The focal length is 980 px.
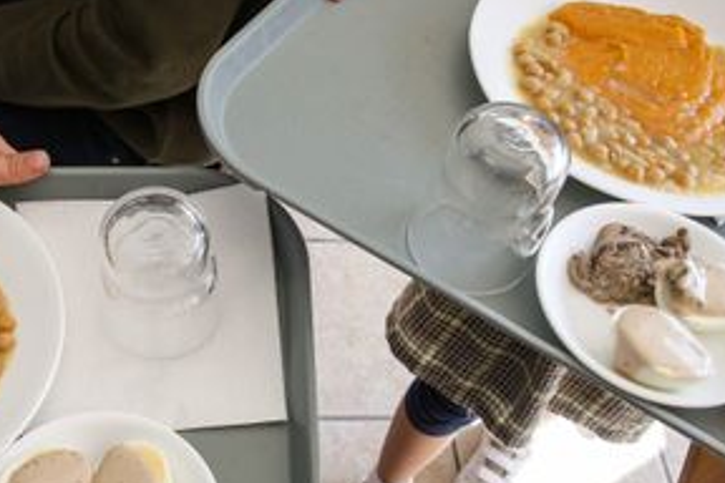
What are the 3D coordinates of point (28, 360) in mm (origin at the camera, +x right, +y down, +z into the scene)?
(-300, 107, 845)

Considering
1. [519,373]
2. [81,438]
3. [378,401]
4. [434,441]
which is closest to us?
[81,438]

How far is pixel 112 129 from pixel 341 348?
73 cm

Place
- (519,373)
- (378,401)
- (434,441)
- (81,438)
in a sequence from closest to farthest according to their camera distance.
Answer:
(81,438), (519,373), (434,441), (378,401)

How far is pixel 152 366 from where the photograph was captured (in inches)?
34.5

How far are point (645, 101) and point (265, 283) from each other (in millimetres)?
478

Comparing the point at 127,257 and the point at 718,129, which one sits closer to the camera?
the point at 127,257

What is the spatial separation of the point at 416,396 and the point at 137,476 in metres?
0.64

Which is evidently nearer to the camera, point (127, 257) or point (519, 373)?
point (127, 257)

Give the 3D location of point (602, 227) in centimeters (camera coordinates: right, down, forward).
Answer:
(22, -1, 97)

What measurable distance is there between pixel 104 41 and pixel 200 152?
0.71 feet

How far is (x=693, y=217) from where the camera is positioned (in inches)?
40.6

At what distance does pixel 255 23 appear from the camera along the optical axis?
105 centimetres

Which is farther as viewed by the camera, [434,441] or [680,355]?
[434,441]

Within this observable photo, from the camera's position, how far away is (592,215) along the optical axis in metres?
0.97

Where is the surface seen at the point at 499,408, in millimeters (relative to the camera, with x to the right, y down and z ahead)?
(160, 199, 1180)

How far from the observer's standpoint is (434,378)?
3.95 ft

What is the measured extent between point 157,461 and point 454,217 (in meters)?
0.39

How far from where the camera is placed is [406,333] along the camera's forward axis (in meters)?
1.19

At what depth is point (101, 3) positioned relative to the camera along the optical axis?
1202 mm

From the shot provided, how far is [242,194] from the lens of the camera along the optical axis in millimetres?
994

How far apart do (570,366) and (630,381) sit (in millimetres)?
51

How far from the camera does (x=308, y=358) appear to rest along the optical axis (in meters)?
0.88
